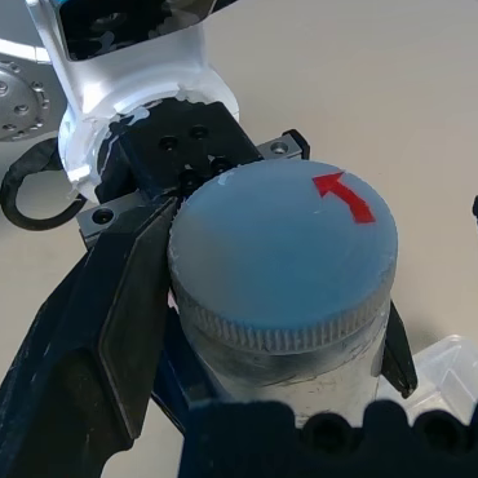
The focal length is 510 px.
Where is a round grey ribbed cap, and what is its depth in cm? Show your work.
Position in the image: (283, 255)
Edges: (169, 242), (395, 270)
Size in the image = sqrt((395 - 169)**2 + (270 - 242)**2) = 228 px
True size ~ 4.9 cm
Depth = focal length * true size / size in the image = 510 * 4.9 / 228 = 11.0 cm
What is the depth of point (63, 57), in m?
0.148
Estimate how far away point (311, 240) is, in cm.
11.3
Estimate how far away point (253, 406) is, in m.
0.064
